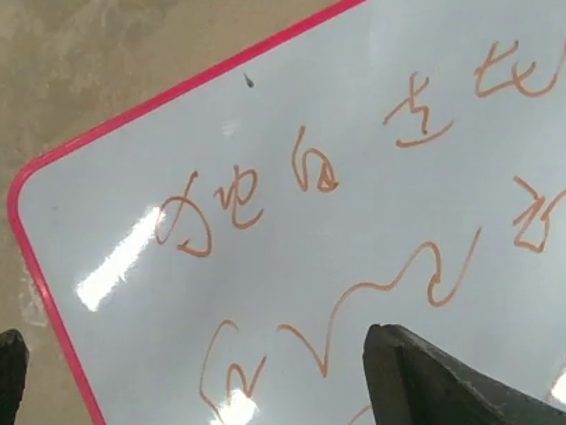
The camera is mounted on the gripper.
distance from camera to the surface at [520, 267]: 0.28 m
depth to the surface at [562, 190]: 0.29 m
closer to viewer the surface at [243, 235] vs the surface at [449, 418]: the surface at [449, 418]
